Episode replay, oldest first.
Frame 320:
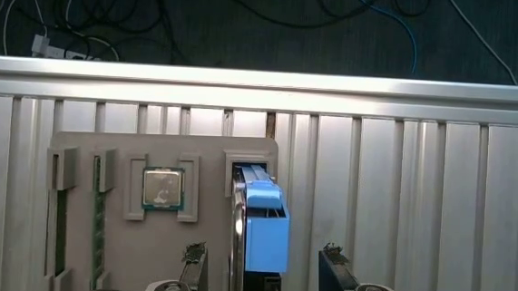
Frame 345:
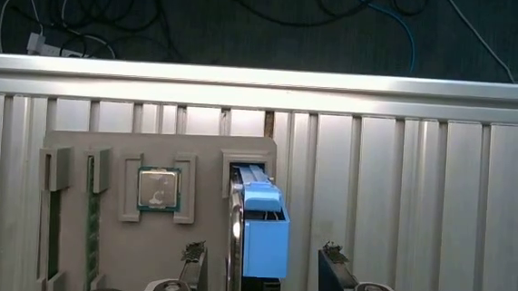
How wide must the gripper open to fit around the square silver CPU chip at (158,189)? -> That'd be about 3.5 cm.
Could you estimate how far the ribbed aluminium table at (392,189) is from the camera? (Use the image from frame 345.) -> It's about 32.5 cm away.
